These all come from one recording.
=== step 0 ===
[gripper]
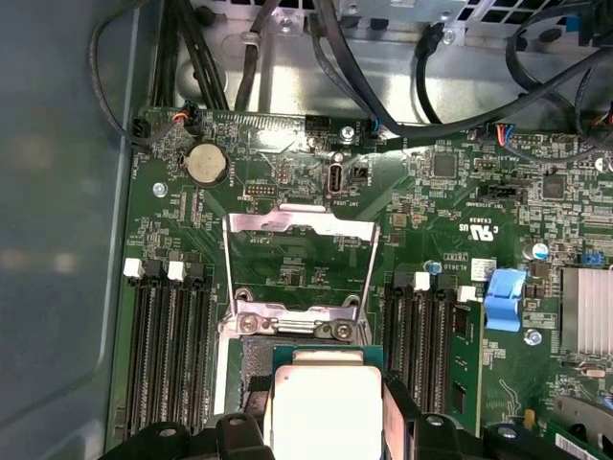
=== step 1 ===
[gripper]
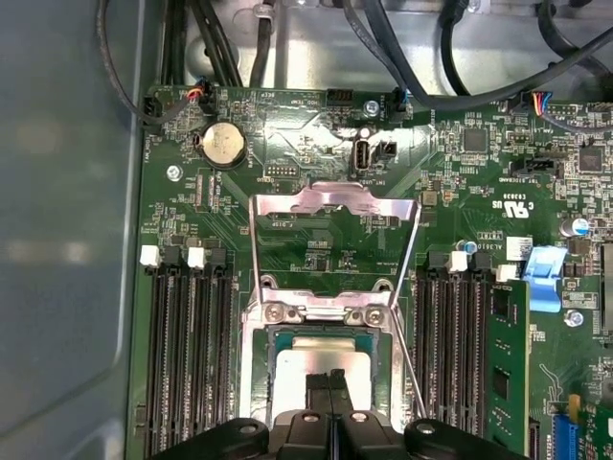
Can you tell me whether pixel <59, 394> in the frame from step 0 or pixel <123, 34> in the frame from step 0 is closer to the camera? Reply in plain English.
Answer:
Pixel <59, 394> in the frame from step 0, it seems.
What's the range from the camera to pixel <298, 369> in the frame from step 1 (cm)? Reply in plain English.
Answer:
The depth is 17.0 centimeters.
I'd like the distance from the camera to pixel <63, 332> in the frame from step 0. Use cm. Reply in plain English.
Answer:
It's about 15.2 centimeters away.
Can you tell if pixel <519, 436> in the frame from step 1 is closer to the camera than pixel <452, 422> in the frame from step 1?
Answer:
Yep.
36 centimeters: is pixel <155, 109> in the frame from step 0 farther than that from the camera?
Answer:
Nope.
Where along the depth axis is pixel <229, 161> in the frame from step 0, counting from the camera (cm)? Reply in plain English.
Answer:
I'd say 19.6 centimeters.
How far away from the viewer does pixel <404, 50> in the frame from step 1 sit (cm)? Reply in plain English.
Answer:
Depth: 20.3 centimeters.
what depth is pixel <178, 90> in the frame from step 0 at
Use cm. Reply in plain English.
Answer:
Looks like 21.6 centimeters.
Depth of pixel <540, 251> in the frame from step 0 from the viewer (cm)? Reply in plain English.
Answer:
Roughly 18.7 centimeters from the viewpoint.
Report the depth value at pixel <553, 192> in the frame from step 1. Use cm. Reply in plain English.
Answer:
It's roughly 18.5 centimeters from the lens.
